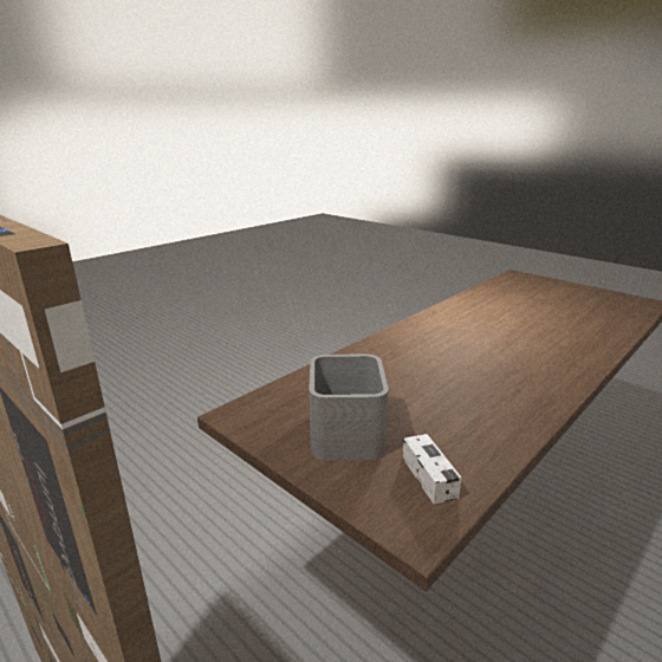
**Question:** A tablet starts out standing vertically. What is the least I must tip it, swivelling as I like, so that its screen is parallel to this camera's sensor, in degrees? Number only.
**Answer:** 24

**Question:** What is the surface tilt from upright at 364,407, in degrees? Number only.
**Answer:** 0

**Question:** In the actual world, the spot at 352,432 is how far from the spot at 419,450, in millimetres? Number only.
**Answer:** 114

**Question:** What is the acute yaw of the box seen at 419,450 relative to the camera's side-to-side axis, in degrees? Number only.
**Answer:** 74

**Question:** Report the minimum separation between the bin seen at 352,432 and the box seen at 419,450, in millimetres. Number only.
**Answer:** 33

